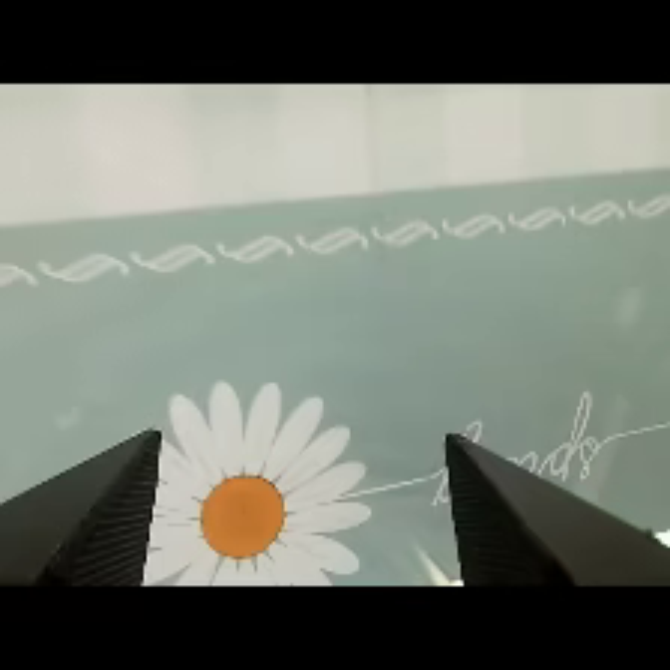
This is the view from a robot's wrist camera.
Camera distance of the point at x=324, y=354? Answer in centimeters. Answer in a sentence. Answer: Measured from the camera, the point at x=324, y=354 is 31.7 cm away.
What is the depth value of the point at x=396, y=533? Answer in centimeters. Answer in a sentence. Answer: The point at x=396, y=533 appears at a camera distance of 34.2 cm.
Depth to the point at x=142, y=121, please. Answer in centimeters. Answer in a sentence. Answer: The point at x=142, y=121 lies at roughly 27.7 cm from the camera.
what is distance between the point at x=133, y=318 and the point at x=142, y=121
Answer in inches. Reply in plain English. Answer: Straight-line distance, the point at x=133, y=318 to the point at x=142, y=121: 3.0 in.
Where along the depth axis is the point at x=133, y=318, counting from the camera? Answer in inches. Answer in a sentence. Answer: The point at x=133, y=318 has a depth from the camera of 11.4 in.
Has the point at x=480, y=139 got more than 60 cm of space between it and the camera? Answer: No.
